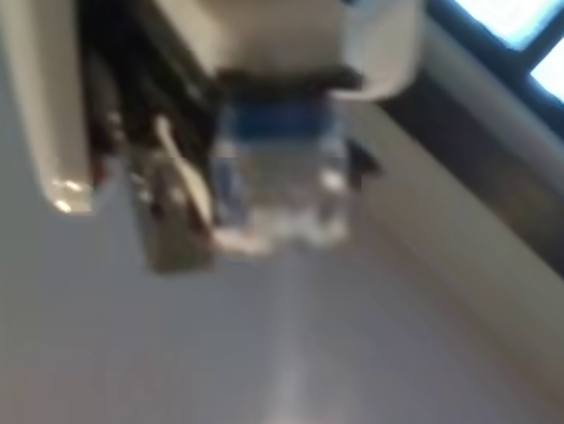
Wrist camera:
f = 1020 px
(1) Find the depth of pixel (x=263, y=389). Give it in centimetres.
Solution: around 205.6 centimetres
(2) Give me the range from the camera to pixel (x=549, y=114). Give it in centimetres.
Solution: around 322.8 centimetres
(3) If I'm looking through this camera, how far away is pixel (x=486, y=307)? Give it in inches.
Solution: around 98.3 inches
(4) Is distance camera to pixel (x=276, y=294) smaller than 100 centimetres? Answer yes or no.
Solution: no
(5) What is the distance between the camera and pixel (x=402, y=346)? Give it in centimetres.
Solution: around 229.2 centimetres
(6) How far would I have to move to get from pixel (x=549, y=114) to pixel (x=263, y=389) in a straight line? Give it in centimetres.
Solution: around 162.0 centimetres
